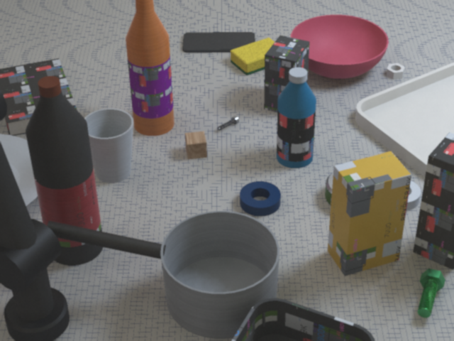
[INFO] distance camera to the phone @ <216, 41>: 1.90 m
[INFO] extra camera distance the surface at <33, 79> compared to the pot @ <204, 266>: 0.37 m
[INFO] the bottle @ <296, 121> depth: 1.51 m
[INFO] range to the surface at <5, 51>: 1.89 m
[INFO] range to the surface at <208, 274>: 1.37 m
